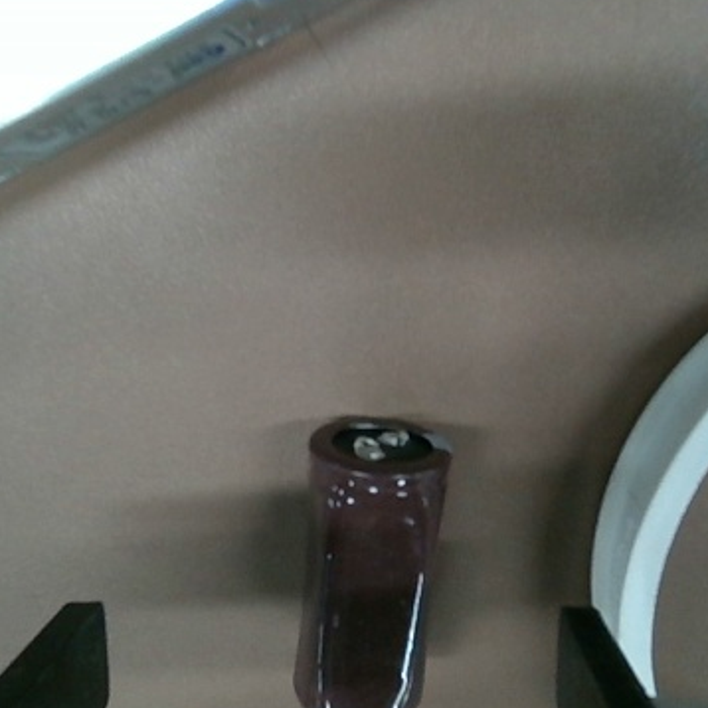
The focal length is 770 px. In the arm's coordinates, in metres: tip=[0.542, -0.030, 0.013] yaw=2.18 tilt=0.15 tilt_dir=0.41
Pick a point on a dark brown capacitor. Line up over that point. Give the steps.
Dark brown capacitor: at (376, 570)
Where the gripper would land: (331, 648)
Gap right in the picture ≈ 0.010 m
Gap up in the picture ≈ 0.021 m
Picture right, in the arm's axes = (cos(yaw), sin(yaw)) = (cos(2.18), sin(2.18)) = (-0.572, 0.820)
Picture up, in the arm's axes = (-sin(yaw), cos(yaw)) = (-0.820, -0.572)
Move = gap right × picture right + gap up × picture up = 0.010 × (-0.572, 0.820) + 0.021 × (-0.820, -0.572) = (-0.023, -0.004) m
Target = tip + move = (0.542, -0.030) + (-0.023, -0.004) = (0.519, -0.034) m
Distance to move = √((-0.023)² + (-0.004)²) = 0.023 m
Lined up to begin with (within 0.02 m)? 0.023 ≥ 0.02, so no
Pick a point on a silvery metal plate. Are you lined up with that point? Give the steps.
Silvery metal plate: at (38, 34)
Where the gripper would land: (331, 648)
Gap right in the picture ≈ -0.040 m
Gap up in the picture ≈ 0.122 m
Picture right, in the arm's axes = (cos(yaw), sin(yaw)) = (cos(2.18), sin(2.18)) = (-0.572, 0.820)
Picture up, in the arm's axes = (-sin(yaw), cos(yaw)) = (-0.820, -0.572)
Move = gap right × picture right + gap up × picture up = -0.040 × (-0.572, 0.820) + 0.122 × (-0.820, -0.572) = (-0.077, -0.103) m
Target = tip + move = (0.542, -0.030) + (-0.077, -0.103) = (0.465, -0.133) m
Distance to move = √((-0.077)² + (-0.103)²) = 0.129 m
Lined up (within 0.02 m)? 0.129 ≥ 0.02, so no
